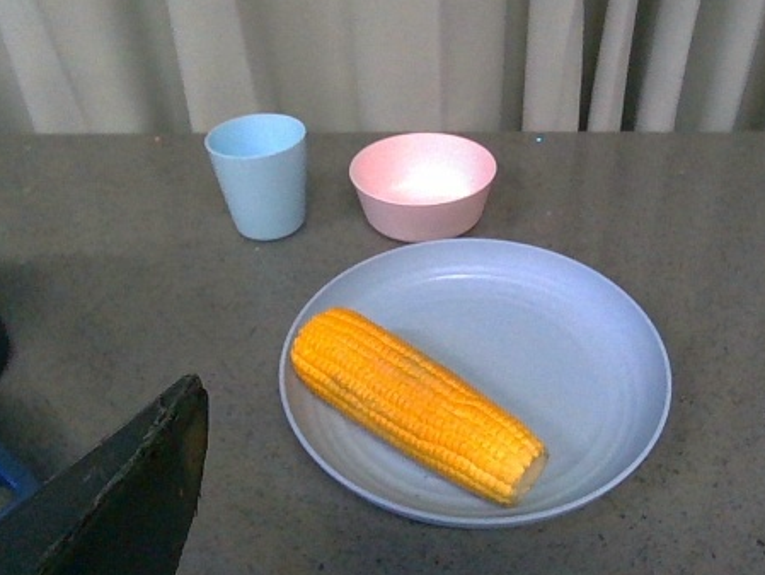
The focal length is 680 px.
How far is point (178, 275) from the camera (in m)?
0.53
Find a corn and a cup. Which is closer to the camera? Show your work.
Corn: pixel (408, 400), depth ≈ 35.7 cm
Cup: pixel (242, 144), depth ≈ 55.8 cm
Comparison: 35.7 < 55.8
Closer: corn
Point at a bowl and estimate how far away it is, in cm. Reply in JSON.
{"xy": [423, 183], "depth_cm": 61.3}
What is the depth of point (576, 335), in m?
0.45
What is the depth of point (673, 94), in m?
0.69
